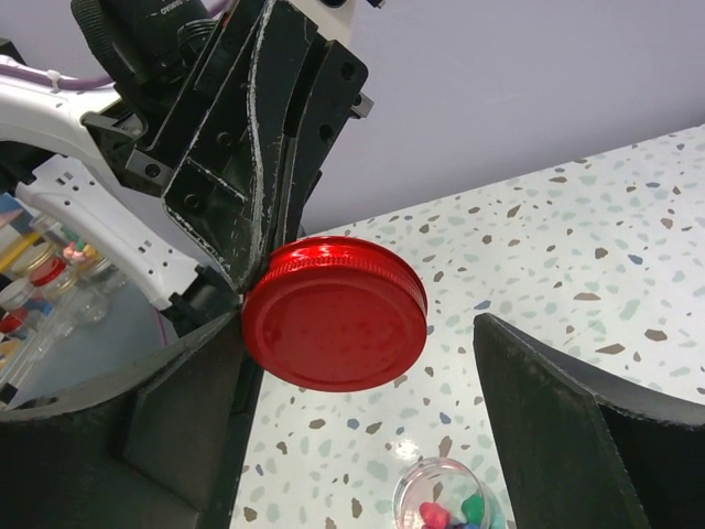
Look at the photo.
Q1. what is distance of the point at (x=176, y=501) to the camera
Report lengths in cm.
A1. about 9.7 cm

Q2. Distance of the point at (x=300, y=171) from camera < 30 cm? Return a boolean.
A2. true

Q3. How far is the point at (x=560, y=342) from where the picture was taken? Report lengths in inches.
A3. about 18.4 in

